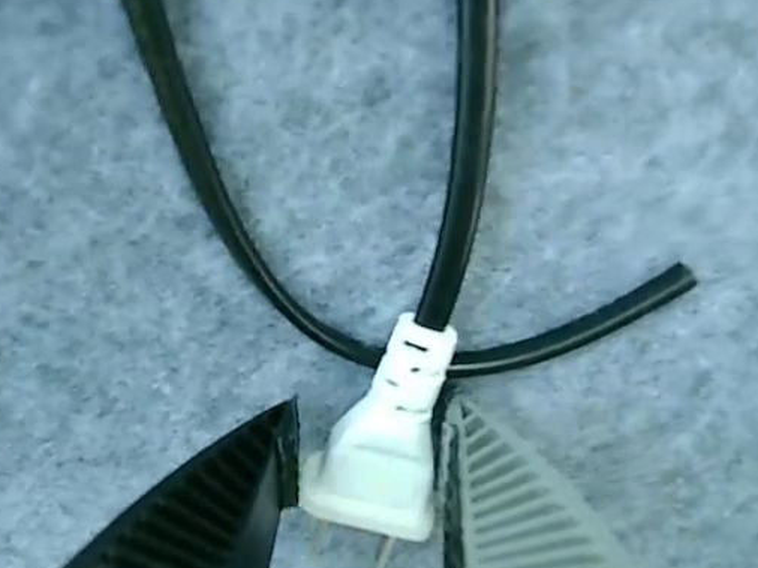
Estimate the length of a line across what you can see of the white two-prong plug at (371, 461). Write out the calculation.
Actual size ≈ 3.3 cm
Opposite edges: (363, 529), (386, 346)
Apparent size = √((386 − 363)² + (529 − 346)²) = 184 px
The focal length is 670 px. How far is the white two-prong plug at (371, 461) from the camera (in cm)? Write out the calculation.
Distance = focal length × actual size / apparent size = 670 × 3.3 / 184 = 12.0 cm
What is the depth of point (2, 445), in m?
0.13
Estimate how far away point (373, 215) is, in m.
0.10
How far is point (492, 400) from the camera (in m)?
0.12
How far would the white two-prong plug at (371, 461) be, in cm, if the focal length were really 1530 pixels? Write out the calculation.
Distance = focal length × actual size / apparent size = 1530 × 3.3 / 184 = 27.4 cm
